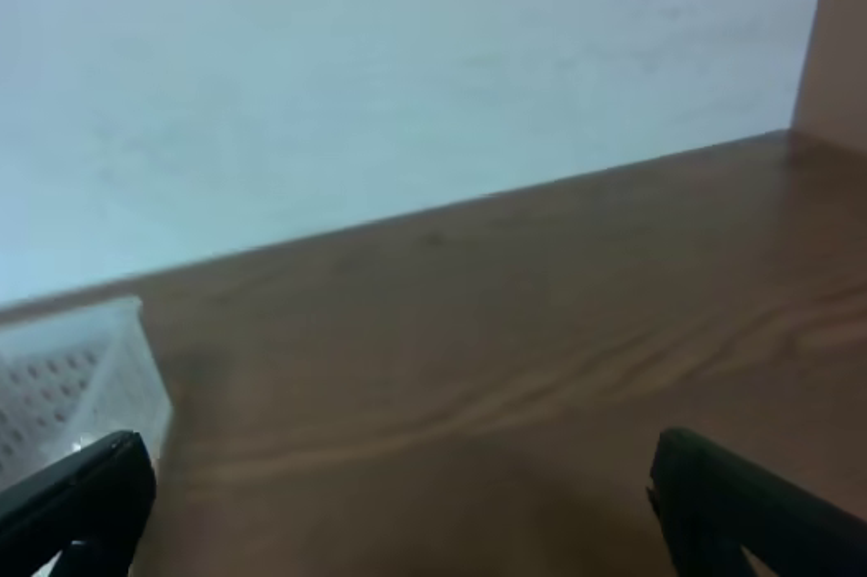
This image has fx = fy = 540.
<question>Report fingertip-to-white bin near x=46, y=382 range.
Options: 368 millimetres | 139 millimetres | 86 millimetres | 226 millimetres</question>
<answer>368 millimetres</answer>
